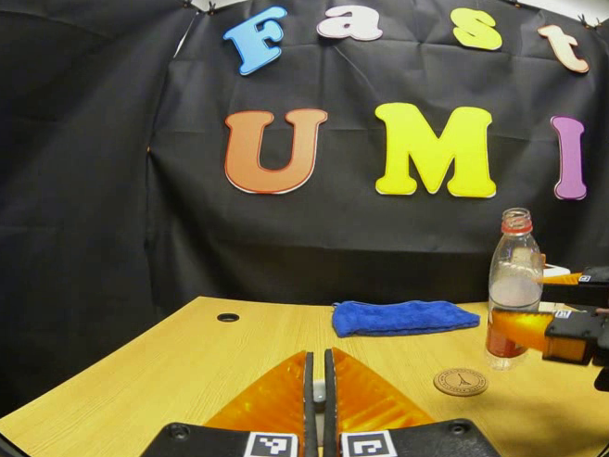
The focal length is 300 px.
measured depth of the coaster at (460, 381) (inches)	14.5
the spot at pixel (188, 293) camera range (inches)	35.6
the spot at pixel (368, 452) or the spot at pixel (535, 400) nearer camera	spot at pixel (368, 452)
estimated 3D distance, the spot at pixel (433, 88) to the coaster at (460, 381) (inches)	34.8
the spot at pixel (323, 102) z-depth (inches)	33.5
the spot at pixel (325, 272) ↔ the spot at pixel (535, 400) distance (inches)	24.9
